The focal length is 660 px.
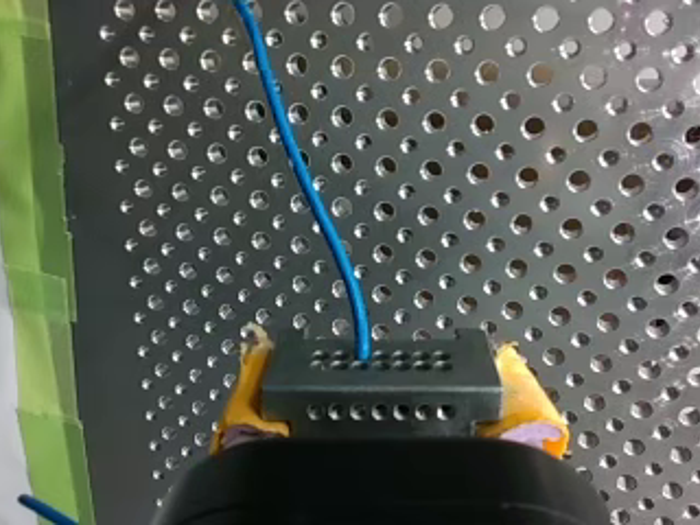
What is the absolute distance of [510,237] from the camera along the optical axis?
0.924 ft

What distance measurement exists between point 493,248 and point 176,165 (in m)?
0.153

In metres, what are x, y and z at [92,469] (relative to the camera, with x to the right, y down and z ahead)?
(-0.155, 0.125, 0.401)

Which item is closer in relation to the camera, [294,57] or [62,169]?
[294,57]

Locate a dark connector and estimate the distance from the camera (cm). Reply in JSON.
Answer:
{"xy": [381, 397], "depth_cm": 11.2}

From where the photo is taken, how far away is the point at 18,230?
35.6 cm

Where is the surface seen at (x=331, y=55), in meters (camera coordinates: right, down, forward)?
(-0.008, -0.086, 0.278)

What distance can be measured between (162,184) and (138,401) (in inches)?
5.09

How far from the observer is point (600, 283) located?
0.910 feet

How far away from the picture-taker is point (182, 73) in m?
0.300

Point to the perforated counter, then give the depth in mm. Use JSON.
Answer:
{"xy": [613, 219], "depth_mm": 268}

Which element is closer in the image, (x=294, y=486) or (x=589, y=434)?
(x=294, y=486)

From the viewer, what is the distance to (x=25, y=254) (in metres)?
0.360

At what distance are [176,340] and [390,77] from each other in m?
0.177

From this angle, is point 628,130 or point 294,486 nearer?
point 294,486

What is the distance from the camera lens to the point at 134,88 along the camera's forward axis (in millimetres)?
309

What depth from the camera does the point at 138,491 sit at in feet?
1.301

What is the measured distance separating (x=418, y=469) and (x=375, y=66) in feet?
0.730

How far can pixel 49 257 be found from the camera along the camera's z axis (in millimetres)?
356
